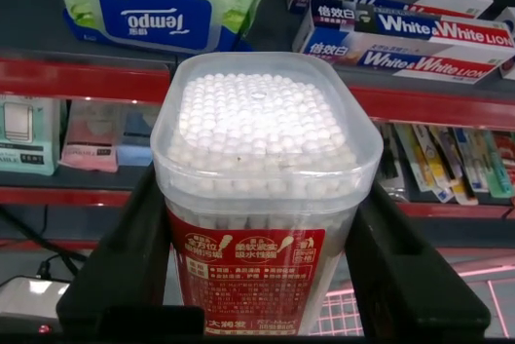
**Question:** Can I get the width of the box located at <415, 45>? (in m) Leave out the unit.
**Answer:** 0.065

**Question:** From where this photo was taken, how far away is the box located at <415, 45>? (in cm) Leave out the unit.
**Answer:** 32.6

